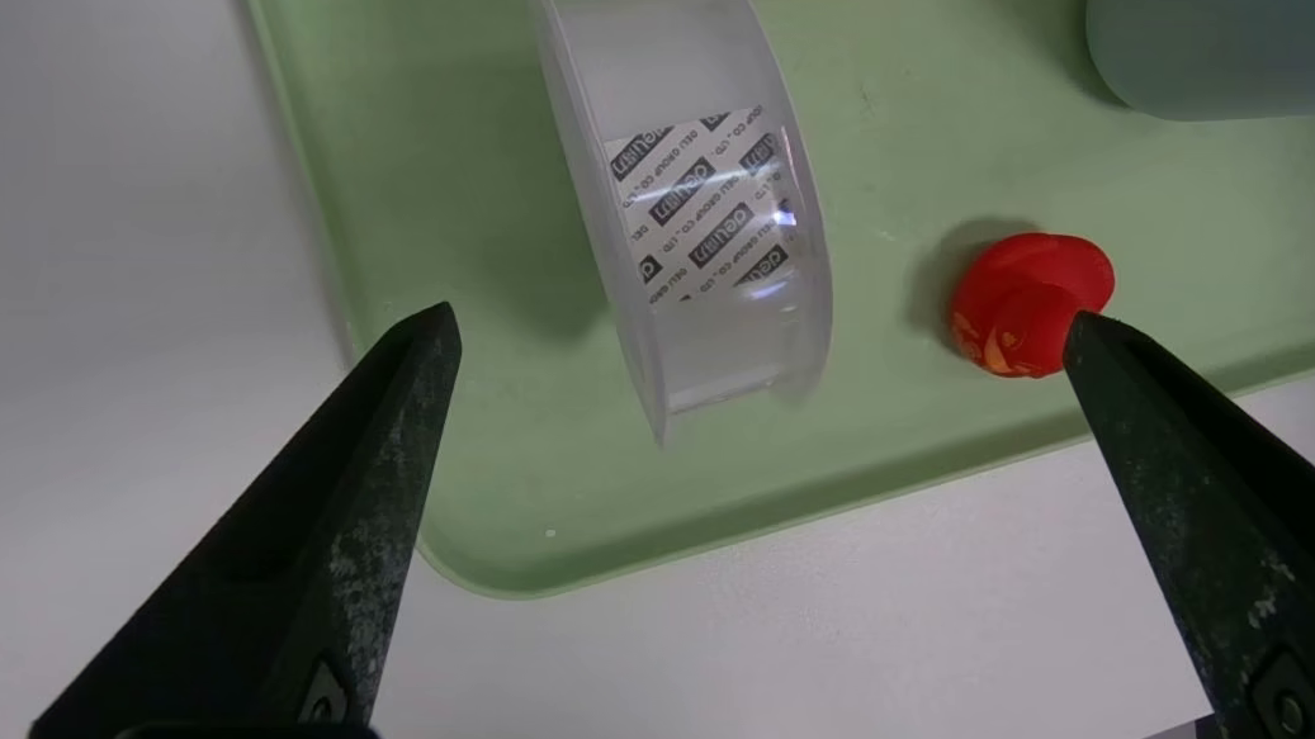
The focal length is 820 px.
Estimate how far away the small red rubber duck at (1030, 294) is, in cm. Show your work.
Actual size ≈ 5.0 cm
Opposite edges: (981, 367), (1071, 236)
Size in pixels = sqrt((1071 - 981)^2 + (367 - 236)^2) = 159 px
Distance from the camera = focal length * actual size / size in pixels = 820 * 5.0 / 159 = 25.8 cm
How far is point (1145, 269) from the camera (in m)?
0.280
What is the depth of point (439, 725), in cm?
25.9
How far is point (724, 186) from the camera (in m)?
0.143
